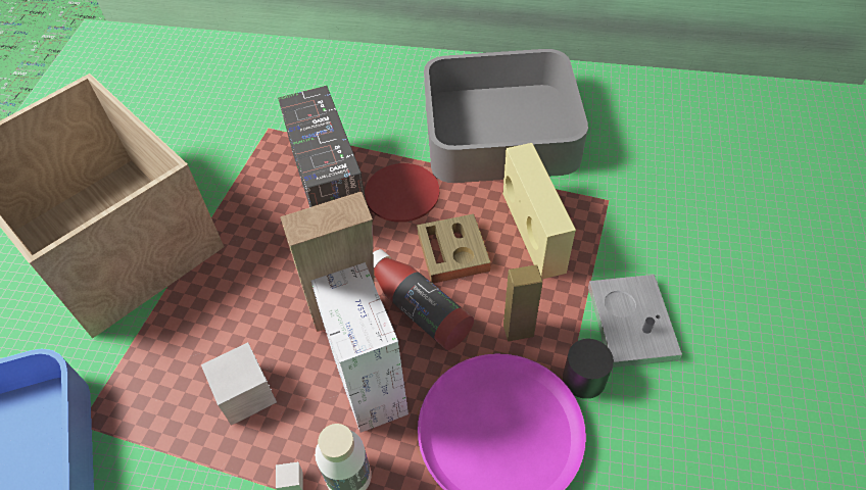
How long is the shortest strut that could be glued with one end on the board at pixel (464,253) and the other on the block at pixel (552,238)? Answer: ~5 cm.
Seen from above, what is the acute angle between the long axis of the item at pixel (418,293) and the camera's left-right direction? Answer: ~45 deg.
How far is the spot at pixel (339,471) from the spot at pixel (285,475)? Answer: ~8 cm.
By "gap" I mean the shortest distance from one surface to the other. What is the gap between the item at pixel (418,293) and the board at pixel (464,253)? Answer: ~1 cm.
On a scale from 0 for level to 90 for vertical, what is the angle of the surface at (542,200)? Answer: ~0 deg.
